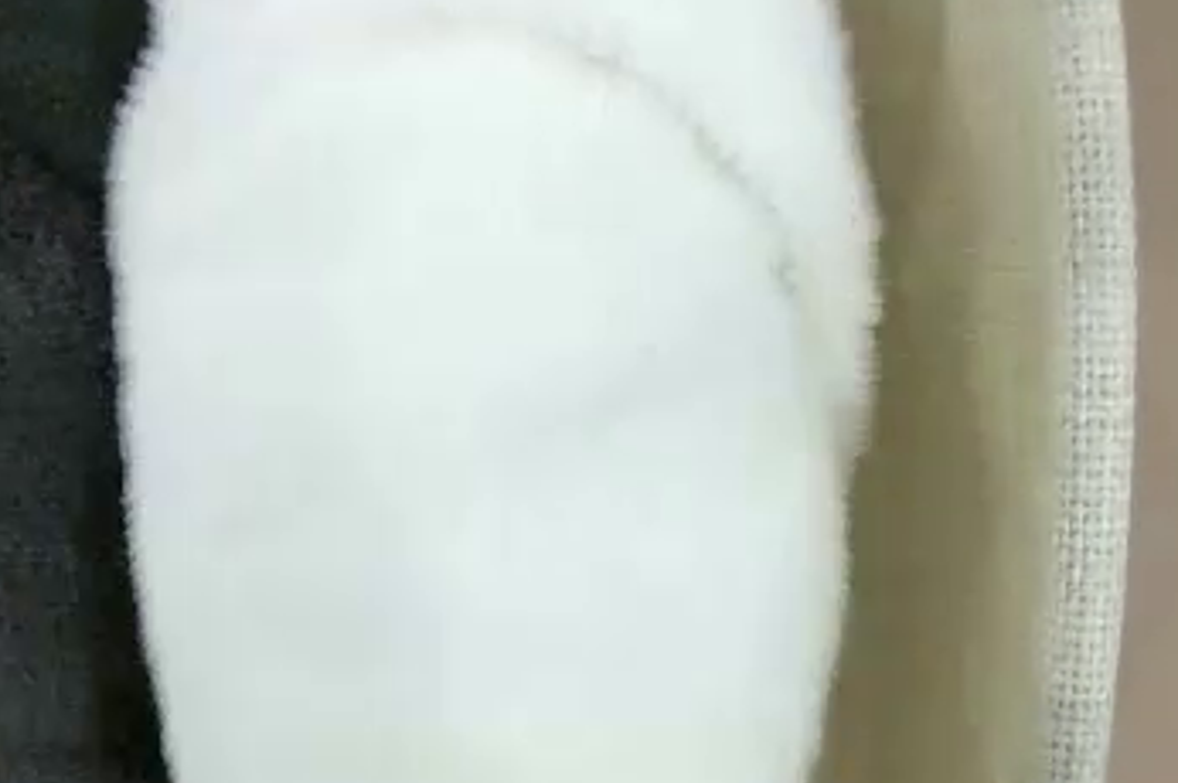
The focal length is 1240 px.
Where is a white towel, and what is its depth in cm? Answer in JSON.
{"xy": [491, 219], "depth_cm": 9.9}
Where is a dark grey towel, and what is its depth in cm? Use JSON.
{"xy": [15, 781], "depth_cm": 18.5}
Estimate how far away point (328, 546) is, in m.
0.11
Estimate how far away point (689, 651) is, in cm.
10.9
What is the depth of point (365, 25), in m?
0.10
